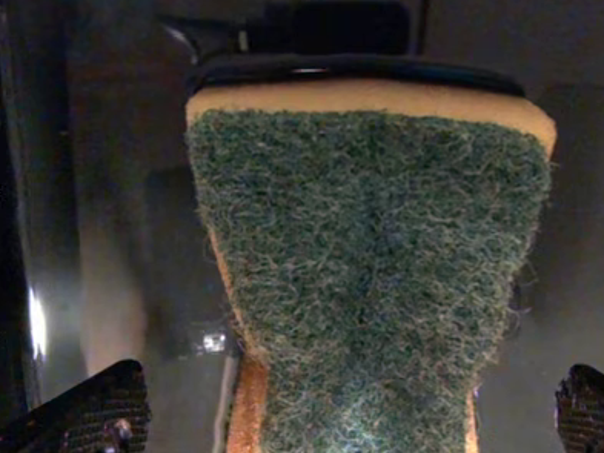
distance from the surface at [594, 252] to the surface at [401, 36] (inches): 2.4
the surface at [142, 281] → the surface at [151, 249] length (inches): 0.3
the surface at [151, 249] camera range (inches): 4.2
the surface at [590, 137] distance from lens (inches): 3.7
